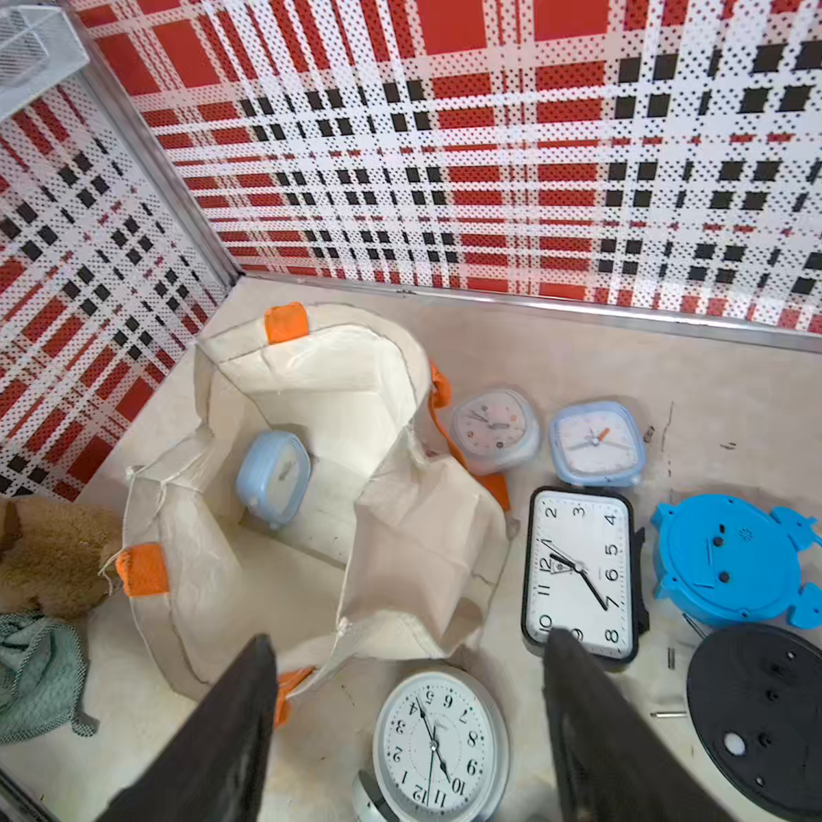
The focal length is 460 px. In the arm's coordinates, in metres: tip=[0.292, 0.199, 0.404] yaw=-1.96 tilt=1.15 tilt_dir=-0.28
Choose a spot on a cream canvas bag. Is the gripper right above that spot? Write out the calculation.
Cream canvas bag: at (357, 397)
Going straight down, the gripper lands at: (508, 770)
Error right in the image ≈ -0.120 m
Error up in the image ≈ 0.311 m
Image right, in the arm's axes = (cos(yaw), sin(yaw)) = (cos(-1.96), sin(-1.96)) = (-0.379, -0.925)
Image up, in the arm's axes = (-sin(yaw), cos(yaw)) = (0.925, -0.379)
Move = error right × image right + error up × image up = -0.120 × (-0.379, -0.925) + 0.311 × (0.925, -0.379) = (0.333, -0.007) m
Target = tip + move = (0.292, 0.199) + (0.333, -0.007) = (0.625, 0.192) m
Distance to move = √(0.333² + (-0.007)²) = 0.333 m
Lined up (within 0.02 m)? 0.333 ≥ 0.02, so no
